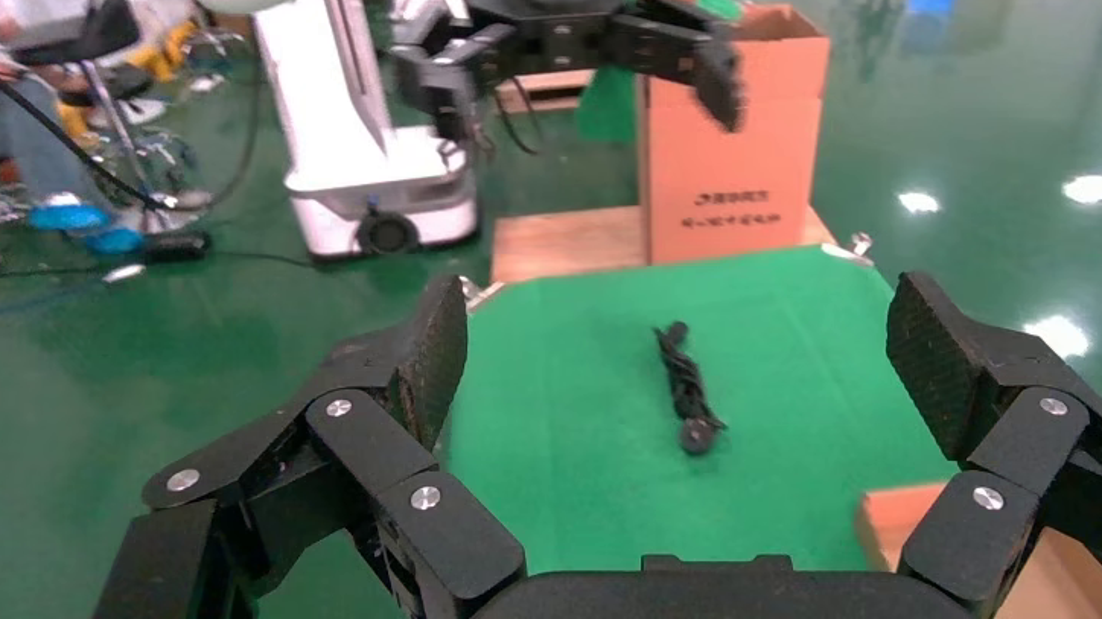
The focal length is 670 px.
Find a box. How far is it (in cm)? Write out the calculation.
Location: (726, 181)
Endpoints: (641, 133), (816, 133)
Size in pixels = 816 - 641 = 175 px
Actual size ≈ 23.1 cm
Depth = focal length * actual size / size in pixels = 670 * 23.1 / 175 = 88.4 cm
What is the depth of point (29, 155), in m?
1.078
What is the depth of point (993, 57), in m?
1.649
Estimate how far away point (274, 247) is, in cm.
108.2
